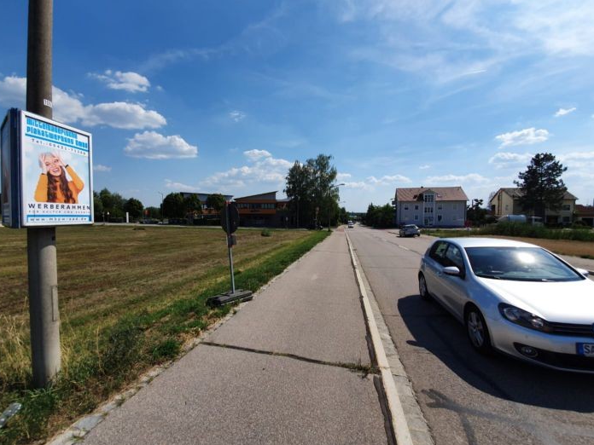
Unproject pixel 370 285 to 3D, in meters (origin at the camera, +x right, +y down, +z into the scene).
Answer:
(2.25, 1.94, 9.78)

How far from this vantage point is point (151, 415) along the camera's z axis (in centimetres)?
274

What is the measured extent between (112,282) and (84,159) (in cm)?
810

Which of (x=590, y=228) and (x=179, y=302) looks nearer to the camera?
(x=179, y=302)

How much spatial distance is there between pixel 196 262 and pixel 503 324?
13269 millimetres

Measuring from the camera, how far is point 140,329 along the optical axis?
4.83 metres

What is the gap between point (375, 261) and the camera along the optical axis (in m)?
15.8

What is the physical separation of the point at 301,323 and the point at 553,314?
3.51 meters

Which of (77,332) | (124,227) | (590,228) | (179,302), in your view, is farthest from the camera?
(124,227)

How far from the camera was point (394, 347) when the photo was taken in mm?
4783

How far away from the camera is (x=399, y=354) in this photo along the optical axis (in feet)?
14.8

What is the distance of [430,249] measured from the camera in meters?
7.85

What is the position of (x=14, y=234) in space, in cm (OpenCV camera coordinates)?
(-3070, 140, 3368)

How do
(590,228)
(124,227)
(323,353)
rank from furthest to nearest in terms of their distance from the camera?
1. (124,227)
2. (590,228)
3. (323,353)

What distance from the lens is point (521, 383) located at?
11.9 ft

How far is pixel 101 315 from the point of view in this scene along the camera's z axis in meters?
6.50

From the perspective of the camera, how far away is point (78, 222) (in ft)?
10.6

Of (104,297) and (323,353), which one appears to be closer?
(323,353)

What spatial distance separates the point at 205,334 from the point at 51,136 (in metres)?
3.28

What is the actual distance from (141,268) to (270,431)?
1216 centimetres

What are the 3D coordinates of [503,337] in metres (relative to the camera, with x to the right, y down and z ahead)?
(2.52, 1.41, 3.94)

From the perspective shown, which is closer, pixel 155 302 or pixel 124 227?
pixel 155 302

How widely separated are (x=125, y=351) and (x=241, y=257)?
13999mm
